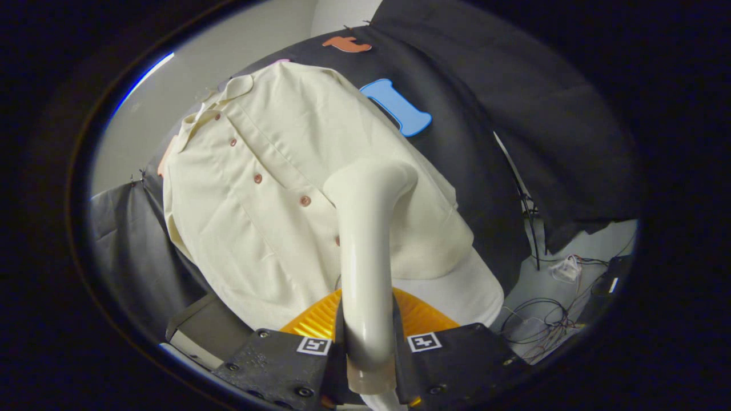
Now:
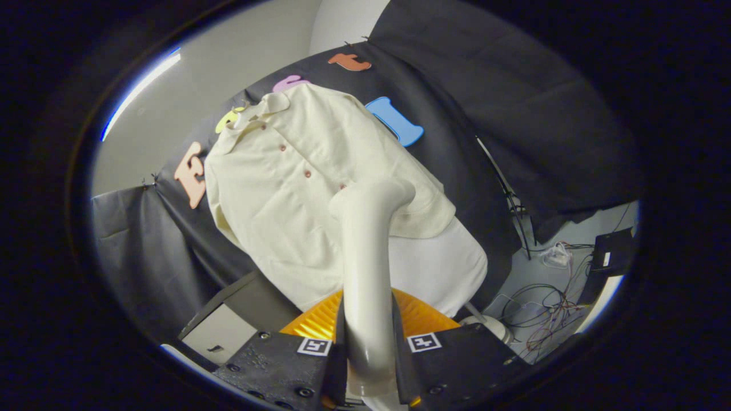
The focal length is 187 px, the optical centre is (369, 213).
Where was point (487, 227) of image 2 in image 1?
[498, 236]
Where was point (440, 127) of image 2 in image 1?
[452, 117]
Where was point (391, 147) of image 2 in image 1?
[381, 134]
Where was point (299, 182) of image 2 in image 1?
[247, 190]
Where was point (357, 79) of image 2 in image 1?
[355, 62]
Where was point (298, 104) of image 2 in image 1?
[263, 85]
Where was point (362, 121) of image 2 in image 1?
[342, 100]
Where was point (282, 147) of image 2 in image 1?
[232, 142]
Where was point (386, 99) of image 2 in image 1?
[386, 81]
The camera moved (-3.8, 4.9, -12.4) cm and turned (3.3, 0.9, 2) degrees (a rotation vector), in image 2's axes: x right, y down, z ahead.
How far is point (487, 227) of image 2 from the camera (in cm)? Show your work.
Match in image 1: (498, 236)
Lens distortion: too large to triangulate
Estimated depth ≈ 73.6 cm
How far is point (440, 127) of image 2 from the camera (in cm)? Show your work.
Match in image 1: (452, 117)
Lens distortion: too large to triangulate
Estimated depth ≈ 68.0 cm
